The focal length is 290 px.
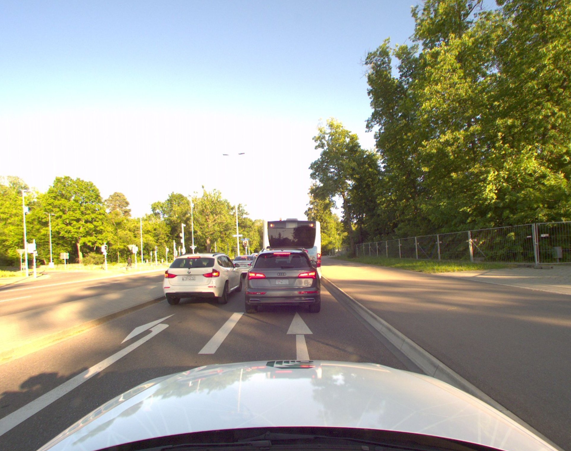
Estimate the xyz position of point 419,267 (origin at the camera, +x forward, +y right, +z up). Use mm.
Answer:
(16403, 7697, -2399)

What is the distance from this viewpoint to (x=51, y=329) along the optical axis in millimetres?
5444

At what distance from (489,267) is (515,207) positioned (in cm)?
485

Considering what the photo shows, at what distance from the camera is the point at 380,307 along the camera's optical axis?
6623 millimetres

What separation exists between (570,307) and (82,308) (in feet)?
36.5

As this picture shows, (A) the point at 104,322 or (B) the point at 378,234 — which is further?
(B) the point at 378,234

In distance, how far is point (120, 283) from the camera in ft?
52.9

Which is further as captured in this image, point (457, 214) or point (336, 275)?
point (457, 214)

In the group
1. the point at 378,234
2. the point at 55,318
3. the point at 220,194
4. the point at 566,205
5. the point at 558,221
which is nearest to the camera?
the point at 55,318

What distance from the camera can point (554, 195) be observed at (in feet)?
48.7

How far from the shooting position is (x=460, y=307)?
6011 millimetres

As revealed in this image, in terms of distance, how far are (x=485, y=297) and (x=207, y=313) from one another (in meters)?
6.96

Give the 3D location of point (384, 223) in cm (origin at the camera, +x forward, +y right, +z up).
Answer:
(3485, 1193, 17)

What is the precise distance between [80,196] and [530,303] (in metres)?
80.6

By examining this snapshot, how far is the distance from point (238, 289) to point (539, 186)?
1710 centimetres

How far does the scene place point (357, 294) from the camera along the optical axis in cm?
862

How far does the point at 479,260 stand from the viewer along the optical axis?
15945 millimetres

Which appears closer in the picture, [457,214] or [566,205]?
[566,205]

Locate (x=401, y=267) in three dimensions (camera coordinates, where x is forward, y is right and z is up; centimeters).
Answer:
(1809, 732, -266)

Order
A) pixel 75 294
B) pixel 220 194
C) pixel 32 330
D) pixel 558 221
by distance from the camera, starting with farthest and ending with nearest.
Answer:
pixel 220 194 → pixel 558 221 → pixel 75 294 → pixel 32 330

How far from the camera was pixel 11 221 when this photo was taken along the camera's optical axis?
68838 millimetres

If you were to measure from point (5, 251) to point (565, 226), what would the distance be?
108622 mm

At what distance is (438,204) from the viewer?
66.8ft
